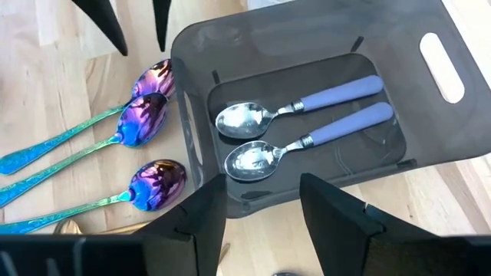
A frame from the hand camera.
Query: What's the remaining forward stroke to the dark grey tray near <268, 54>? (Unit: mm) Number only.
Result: 151
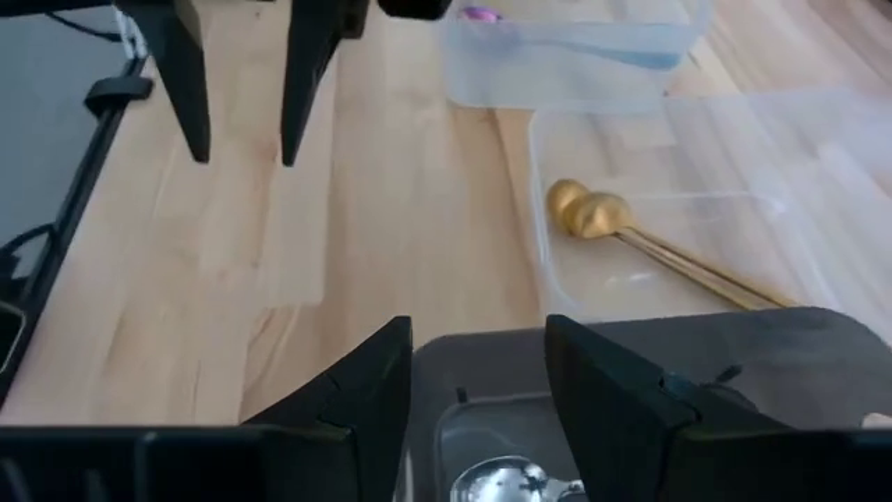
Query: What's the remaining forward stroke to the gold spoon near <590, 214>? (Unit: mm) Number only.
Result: 197
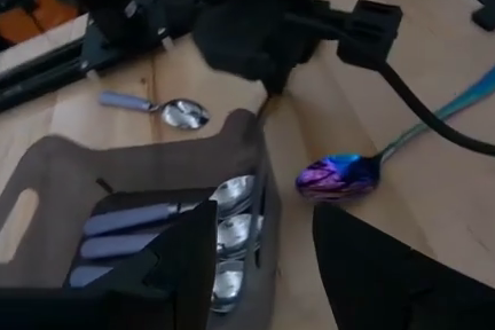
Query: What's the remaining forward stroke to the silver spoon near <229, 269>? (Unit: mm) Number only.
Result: 102
